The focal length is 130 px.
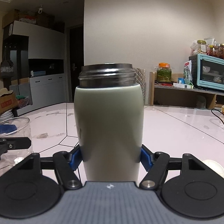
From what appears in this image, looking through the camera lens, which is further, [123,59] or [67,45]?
[67,45]

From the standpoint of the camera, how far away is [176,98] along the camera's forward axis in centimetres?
118.9

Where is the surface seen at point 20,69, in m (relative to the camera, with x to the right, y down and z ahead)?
(-1.676, -0.801, 1.825)

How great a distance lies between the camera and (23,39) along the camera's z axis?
162.8 centimetres

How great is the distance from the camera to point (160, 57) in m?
1.158

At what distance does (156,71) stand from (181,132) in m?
0.920

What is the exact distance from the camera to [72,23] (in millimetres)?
2476

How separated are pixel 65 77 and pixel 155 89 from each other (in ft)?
7.639

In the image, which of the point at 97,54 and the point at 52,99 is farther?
the point at 52,99

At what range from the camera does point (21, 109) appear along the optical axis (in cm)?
171.0

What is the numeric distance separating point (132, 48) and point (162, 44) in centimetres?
31.5

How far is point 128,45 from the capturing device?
1196 millimetres

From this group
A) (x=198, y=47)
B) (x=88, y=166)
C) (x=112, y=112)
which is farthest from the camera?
(x=198, y=47)

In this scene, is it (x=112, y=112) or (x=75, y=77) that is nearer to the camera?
(x=112, y=112)

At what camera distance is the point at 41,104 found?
2148mm

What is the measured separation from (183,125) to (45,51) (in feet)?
8.745

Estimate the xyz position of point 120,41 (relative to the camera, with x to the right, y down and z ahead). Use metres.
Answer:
(0.090, -0.738, 1.201)

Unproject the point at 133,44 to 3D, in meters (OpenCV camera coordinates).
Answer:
(0.219, -0.697, 1.182)

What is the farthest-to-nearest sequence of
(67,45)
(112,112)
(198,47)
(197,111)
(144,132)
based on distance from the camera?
(67,45) → (198,47) → (197,111) → (144,132) → (112,112)

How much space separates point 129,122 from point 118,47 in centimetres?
132.8

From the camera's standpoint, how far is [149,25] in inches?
42.19

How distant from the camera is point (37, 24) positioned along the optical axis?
1.698 meters

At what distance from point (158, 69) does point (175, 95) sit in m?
0.314
